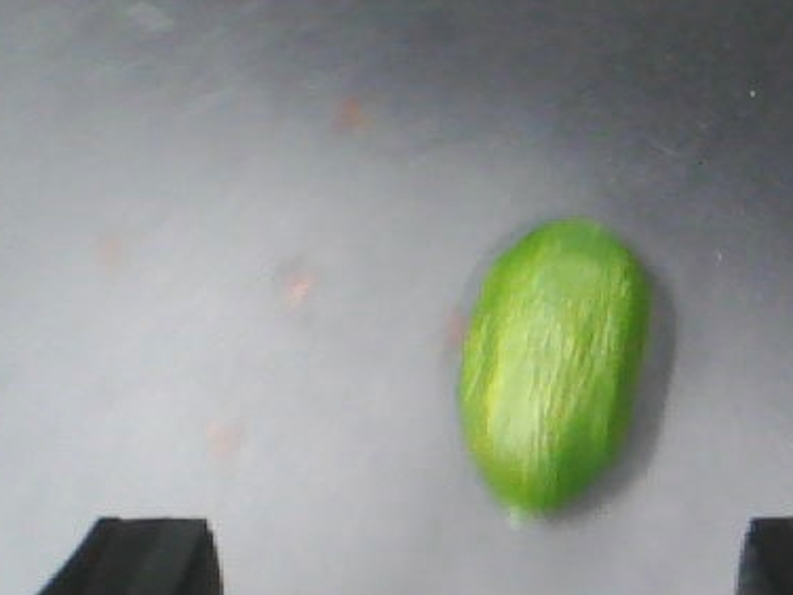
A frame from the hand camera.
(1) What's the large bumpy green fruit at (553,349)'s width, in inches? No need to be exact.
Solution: 2 inches, roughly.
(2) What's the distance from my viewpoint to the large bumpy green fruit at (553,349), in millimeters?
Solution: Depth: 288 millimeters.
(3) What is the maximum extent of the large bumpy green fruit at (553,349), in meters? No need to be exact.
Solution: Maybe 0.09 meters.
